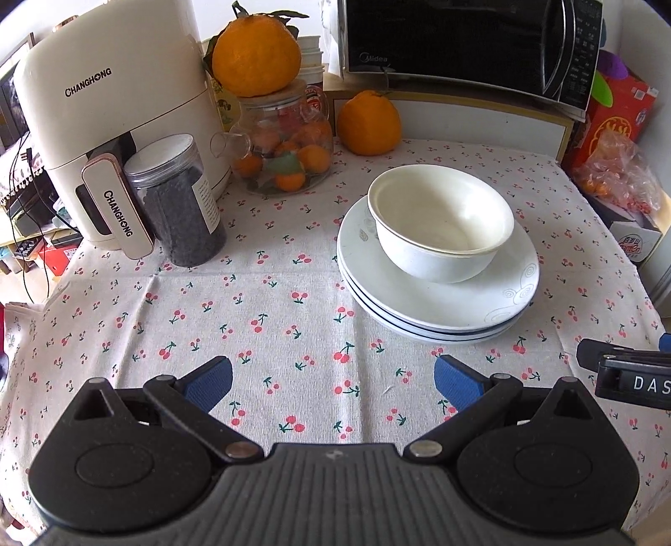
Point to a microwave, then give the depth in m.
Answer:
(470,42), 0.324 m

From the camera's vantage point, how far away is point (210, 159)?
1.049 feet

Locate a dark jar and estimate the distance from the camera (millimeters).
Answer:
(180,202), 252 millimeters

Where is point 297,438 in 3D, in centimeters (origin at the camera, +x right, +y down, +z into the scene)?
(-2.4, 10.4, 19.4)

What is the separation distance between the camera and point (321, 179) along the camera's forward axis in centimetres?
38.2

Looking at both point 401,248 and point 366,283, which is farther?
point 366,283

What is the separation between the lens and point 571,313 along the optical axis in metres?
0.246

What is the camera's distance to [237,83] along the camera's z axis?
0.262 m

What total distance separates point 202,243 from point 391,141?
29.7 centimetres

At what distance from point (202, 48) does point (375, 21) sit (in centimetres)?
23.4

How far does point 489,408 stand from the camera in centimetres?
7.4

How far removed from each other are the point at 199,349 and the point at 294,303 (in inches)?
3.60

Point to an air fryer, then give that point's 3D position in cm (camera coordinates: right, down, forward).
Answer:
(113, 109), at (-21.1, -16.9, 20.9)

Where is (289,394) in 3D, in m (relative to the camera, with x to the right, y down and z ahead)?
(-0.031, 0.079, 0.215)

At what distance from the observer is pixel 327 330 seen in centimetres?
24.9

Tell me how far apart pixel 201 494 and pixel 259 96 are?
1.145ft

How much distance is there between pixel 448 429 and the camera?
0.066m

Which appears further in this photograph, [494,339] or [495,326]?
[494,339]

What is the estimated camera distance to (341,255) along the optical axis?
9.54 inches

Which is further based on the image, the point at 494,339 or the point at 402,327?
the point at 494,339
